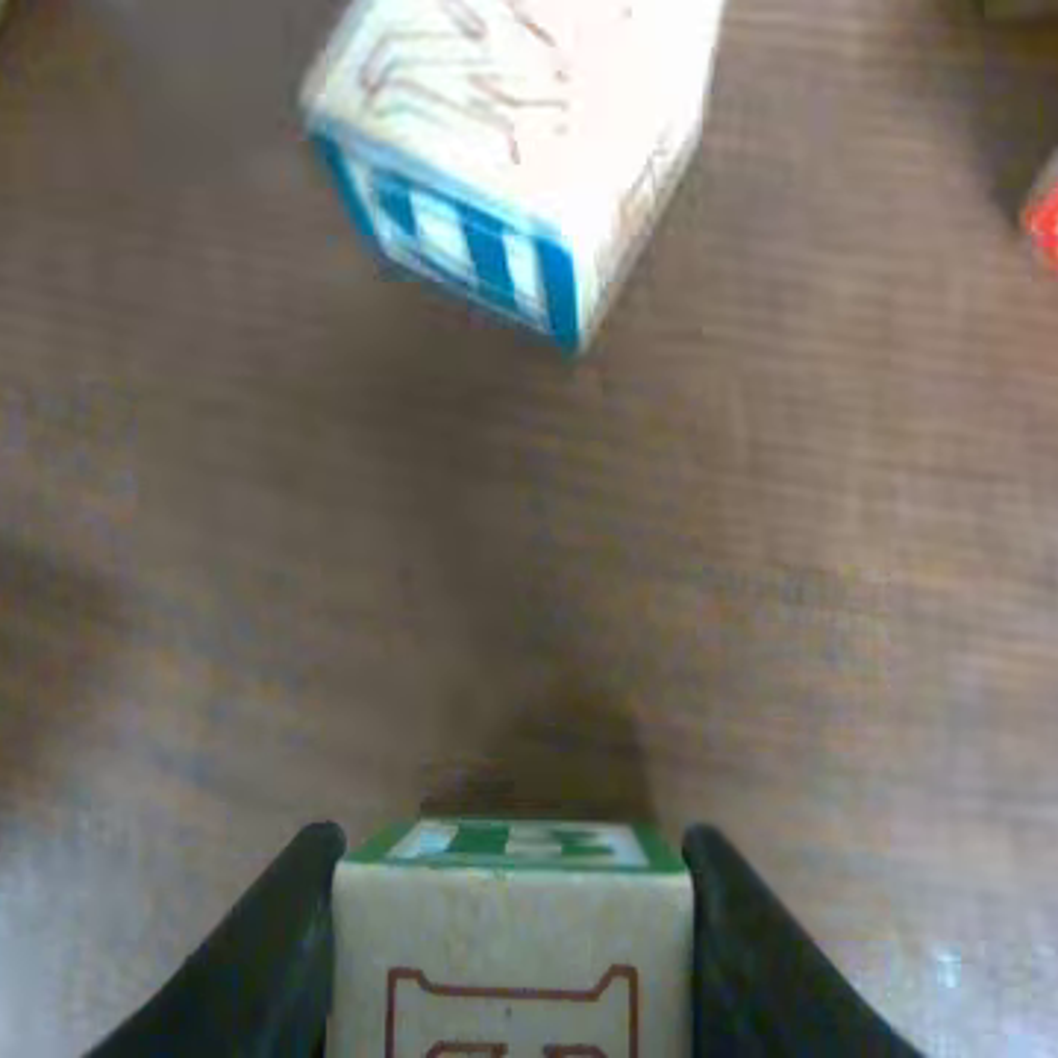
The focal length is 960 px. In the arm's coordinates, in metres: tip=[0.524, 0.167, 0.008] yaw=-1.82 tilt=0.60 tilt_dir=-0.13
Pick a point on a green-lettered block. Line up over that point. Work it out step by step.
Green-lettered block: at (515, 971)
Spot straight below the gripper: (503, 875)
Offset right in the picture: about 0.002 m
Offset up in the picture: about -0.004 m
Picture right, in the arm's axes = (cos(yaw), sin(yaw)) = (cos(-1.82), sin(-1.82)) = (-0.247, -0.969)
Picture up, in the arm's axes = (-sin(yaw), cos(yaw)) = (0.969, -0.247)
Move = offset right * picture right + offset up * picture up = 0.002 * (-0.247, -0.969) + (-0.004) * (0.969, -0.247) = (-0.004, -0.001) m
New position = tip + move = (0.524, 0.167) + (-0.004, -0.001) = (0.520, 0.166) m
Distance to move = sqrt((-0.004)^2 + (-0.001)^2) = 0.004 m
Lined up already (within 0.02 m)? 0.004 < 0.02, so yes
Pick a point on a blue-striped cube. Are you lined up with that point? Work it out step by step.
Blue-striped cube: at (515, 148)
Spot straight below the gripper: (503, 875)
Offset right in the picture: about 0.002 m
Offset up in the picture: about 0.066 m
Picture right, in the arm's axes = (cos(yaw), sin(yaw)) = (cos(-1.82), sin(-1.82)) = (-0.247, -0.969)
Picture up, in the arm's axes = (-sin(yaw), cos(yaw)) = (0.969, -0.247)
Move = offset right * picture right + offset up * picture up = 0.002 * (-0.247, -0.969) + 0.066 * (0.969, -0.247) = (0.063, -0.018) m
New position = tip + move = (0.524, 0.167) + (0.063, -0.018) = (0.587, 0.149) m
Distance to move = sqrt(0.063^2 + (-0.018)^2) = 0.066 m
Lined up (within 0.02 m)? 0.066 >= 0.02, so no
